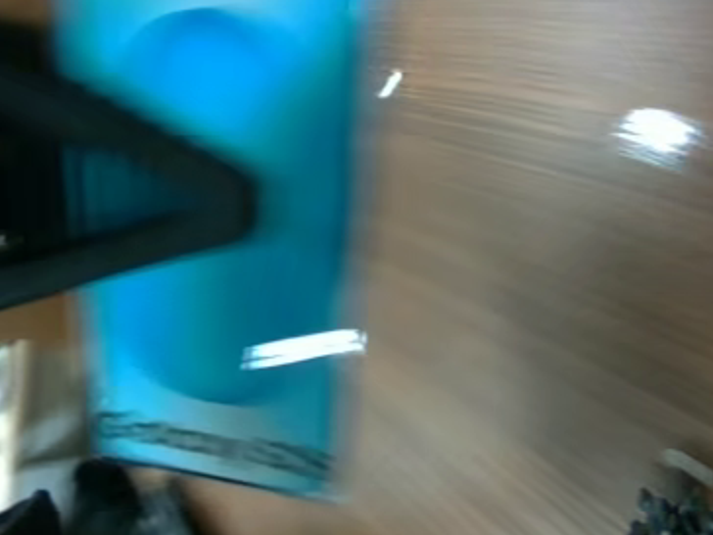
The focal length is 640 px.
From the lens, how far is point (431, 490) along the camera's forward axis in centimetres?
30.1

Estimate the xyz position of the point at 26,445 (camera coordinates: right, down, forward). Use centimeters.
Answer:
(-103.7, 56.1, 197.1)

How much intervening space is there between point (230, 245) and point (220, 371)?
0.034m

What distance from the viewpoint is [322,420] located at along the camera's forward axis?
0.156m

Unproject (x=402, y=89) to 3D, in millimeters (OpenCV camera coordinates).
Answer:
(23, -89, 324)

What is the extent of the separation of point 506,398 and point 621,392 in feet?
0.175

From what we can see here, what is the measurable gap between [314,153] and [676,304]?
14.2 centimetres

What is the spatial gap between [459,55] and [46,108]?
0.208 meters

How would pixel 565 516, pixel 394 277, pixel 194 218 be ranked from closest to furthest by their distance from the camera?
pixel 194 218
pixel 565 516
pixel 394 277

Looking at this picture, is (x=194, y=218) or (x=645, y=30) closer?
(x=194, y=218)

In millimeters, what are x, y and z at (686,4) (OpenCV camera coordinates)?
(110, -87, 213)

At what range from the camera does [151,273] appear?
0.150 meters

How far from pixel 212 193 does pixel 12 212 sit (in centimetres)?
4.6

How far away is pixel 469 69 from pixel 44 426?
6.795 ft

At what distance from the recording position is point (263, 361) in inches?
6.02

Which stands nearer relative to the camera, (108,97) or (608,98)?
(108,97)

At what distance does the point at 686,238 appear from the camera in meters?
0.209

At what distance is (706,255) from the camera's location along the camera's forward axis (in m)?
0.204

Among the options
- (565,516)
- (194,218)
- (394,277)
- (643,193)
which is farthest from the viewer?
(394,277)

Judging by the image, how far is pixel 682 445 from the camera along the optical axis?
0.682ft

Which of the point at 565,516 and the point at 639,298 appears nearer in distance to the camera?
the point at 639,298

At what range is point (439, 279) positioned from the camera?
30.0 cm

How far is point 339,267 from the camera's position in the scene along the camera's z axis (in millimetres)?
146
